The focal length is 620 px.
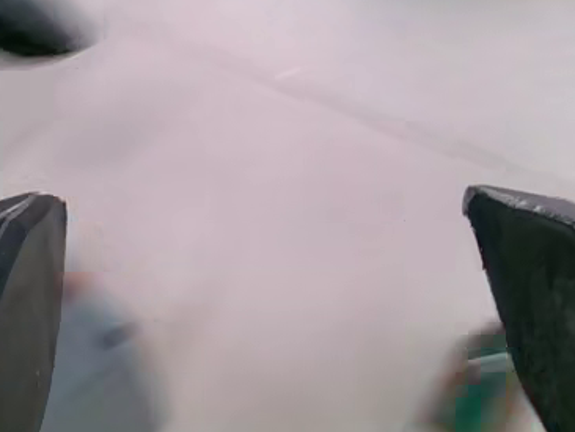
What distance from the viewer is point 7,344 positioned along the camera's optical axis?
0.066 m

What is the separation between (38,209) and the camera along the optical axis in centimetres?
8.2

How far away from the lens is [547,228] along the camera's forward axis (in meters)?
0.084

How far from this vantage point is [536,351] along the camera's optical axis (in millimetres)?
87

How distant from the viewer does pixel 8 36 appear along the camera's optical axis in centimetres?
21.3

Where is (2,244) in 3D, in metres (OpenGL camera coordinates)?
(-0.033, -0.003, -0.070)

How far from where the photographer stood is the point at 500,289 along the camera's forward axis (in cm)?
9.8

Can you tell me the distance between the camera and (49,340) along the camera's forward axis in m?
0.084

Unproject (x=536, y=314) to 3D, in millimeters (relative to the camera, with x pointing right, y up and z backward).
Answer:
(32, -13, -87)

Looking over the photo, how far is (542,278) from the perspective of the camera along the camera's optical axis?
0.085 meters

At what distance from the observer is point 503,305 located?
3.79 inches
